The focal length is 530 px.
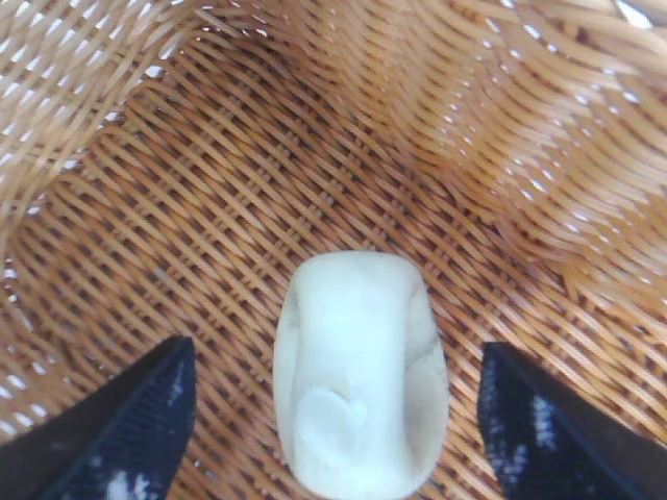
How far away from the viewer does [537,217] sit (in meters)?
0.153

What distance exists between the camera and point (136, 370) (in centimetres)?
9.9

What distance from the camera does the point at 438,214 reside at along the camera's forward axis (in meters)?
0.170

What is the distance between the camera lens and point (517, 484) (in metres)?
0.101

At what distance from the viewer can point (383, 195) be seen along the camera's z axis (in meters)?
0.173

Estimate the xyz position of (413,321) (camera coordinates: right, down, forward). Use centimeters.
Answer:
(2.1, 2.3, 14.6)

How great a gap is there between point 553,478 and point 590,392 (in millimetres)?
83

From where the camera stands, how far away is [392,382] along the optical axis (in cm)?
12.5

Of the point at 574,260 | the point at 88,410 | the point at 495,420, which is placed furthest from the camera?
the point at 574,260

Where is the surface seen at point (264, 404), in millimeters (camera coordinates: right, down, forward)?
(-22, 50, 161)

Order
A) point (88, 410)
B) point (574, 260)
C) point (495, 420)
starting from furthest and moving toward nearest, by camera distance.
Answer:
1. point (574, 260)
2. point (495, 420)
3. point (88, 410)

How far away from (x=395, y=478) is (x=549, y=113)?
0.296 ft

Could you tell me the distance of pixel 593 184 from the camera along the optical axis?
13.1 centimetres

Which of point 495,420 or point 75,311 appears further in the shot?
point 75,311

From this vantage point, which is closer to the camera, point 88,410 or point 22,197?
point 88,410

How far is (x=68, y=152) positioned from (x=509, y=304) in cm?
15.0

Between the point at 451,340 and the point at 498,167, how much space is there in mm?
54

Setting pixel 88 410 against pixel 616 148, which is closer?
pixel 88 410

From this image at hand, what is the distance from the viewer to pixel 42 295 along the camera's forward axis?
0.561 feet

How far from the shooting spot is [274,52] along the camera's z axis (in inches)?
7.23

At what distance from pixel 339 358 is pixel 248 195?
72mm

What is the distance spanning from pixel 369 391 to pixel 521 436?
35mm

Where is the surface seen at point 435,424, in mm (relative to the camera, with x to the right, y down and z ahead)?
(26, 49, 141)
